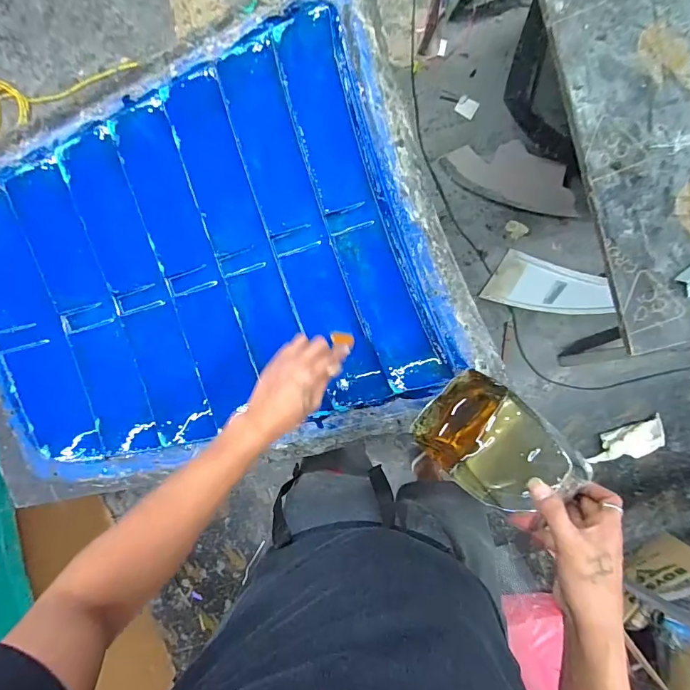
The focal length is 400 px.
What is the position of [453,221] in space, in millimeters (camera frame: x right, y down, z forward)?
(376, -416, 1407)

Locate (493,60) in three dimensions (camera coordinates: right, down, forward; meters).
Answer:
(0.490, -0.925, 1.389)

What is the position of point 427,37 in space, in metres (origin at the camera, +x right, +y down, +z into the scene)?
(0.275, -1.009, 1.406)

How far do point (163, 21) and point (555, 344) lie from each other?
1.735 metres

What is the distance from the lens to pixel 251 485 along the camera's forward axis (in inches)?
57.32

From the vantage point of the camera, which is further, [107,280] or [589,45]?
[107,280]

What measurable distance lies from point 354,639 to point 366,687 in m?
0.033

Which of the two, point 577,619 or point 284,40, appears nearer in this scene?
point 577,619

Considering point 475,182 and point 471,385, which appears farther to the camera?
point 475,182

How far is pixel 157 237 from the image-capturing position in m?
0.650

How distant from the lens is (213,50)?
621mm

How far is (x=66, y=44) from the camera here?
1.471 metres

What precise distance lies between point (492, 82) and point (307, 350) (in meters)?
1.354

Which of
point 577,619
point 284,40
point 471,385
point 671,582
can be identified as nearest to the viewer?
point 577,619

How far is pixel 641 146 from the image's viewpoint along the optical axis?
1.720 feet

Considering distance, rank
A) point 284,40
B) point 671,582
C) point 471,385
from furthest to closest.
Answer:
point 671,582
point 284,40
point 471,385

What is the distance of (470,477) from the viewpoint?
1.628 ft

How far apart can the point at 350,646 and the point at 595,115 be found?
2.119ft

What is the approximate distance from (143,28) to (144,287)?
1312mm

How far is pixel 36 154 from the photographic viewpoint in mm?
640

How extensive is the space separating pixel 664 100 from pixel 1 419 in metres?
1.054

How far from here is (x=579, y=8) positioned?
53.6cm

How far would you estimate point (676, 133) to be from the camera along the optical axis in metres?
0.518
